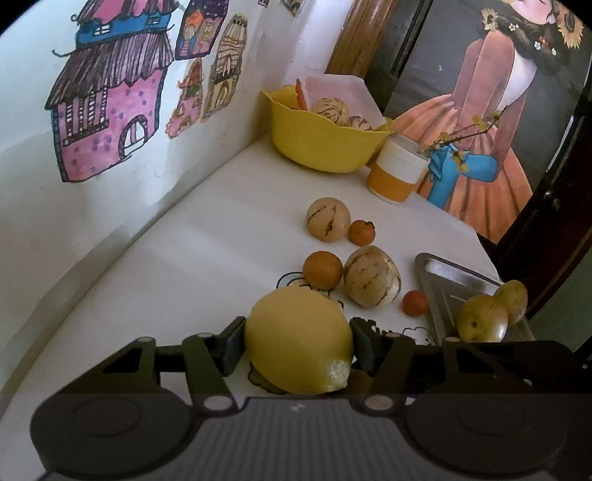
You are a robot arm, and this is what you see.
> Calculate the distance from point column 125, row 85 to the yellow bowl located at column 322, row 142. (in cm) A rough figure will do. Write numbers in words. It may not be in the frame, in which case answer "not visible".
twenty-nine centimetres
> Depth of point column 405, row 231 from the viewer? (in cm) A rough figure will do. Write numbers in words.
thirty-six centimetres
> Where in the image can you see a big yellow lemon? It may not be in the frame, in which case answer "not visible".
column 298, row 340
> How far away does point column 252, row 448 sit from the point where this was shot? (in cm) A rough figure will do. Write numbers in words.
four centimetres
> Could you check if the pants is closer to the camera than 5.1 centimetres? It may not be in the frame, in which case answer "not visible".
not visible
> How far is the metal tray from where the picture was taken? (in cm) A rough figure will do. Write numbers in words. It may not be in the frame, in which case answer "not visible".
thirty centimetres
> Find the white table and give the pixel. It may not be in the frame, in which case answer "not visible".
column 207, row 236
